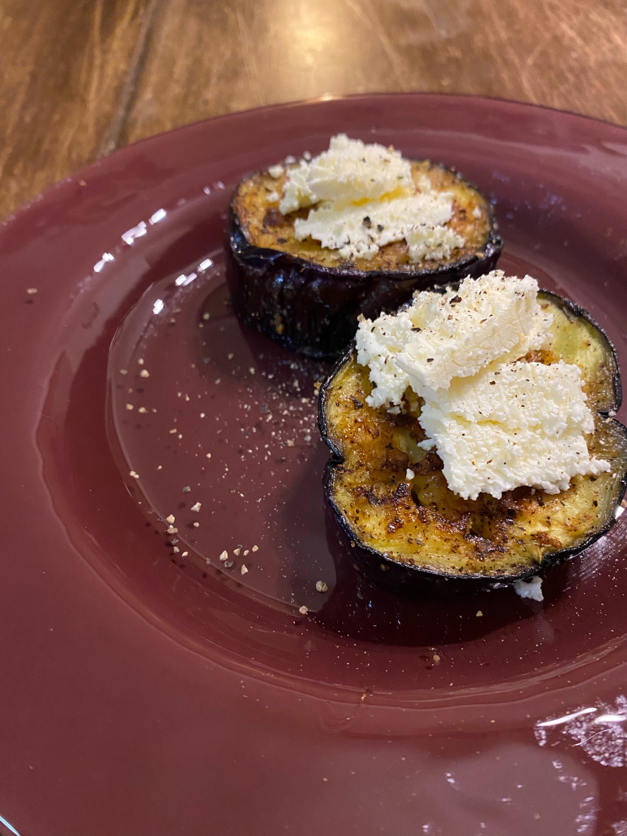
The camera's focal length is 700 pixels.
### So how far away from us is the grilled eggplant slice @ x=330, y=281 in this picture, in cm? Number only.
18.5

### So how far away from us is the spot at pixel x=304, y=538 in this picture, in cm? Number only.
16.6

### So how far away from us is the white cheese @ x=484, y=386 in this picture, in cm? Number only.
14.5

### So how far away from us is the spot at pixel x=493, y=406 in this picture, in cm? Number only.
14.3

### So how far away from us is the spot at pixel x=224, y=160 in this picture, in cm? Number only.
22.3

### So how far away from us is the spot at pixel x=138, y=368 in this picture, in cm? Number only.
19.5

